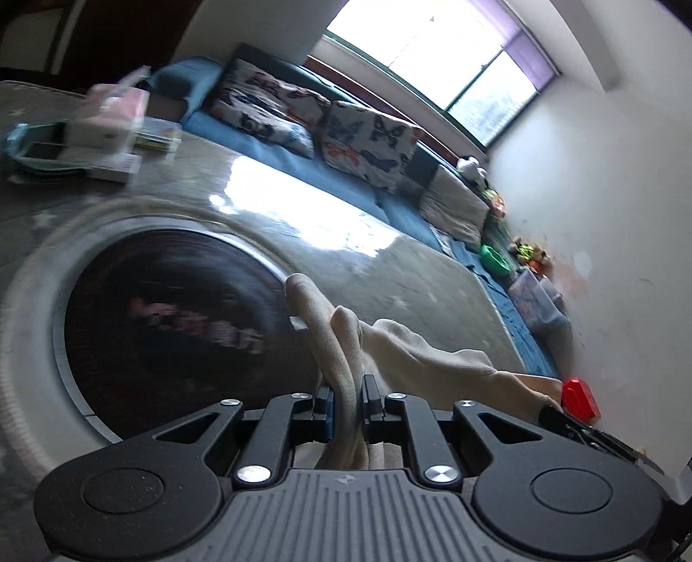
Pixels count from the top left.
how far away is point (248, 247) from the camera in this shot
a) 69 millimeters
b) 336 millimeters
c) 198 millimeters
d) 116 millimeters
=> b
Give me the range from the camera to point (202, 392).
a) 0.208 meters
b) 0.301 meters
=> a
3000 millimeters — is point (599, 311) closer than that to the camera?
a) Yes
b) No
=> a
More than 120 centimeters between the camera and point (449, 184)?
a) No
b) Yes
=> b
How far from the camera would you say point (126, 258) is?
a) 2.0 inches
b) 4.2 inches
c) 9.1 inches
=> c
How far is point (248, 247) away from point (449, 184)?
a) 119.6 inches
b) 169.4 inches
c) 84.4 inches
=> c
